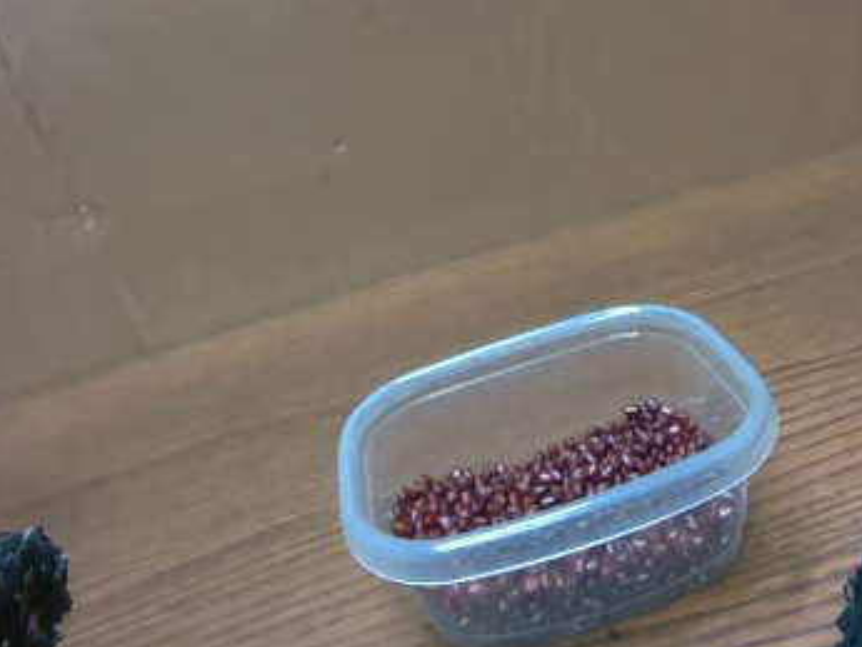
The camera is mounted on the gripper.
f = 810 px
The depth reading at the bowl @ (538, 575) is 279mm.
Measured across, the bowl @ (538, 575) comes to 151mm.
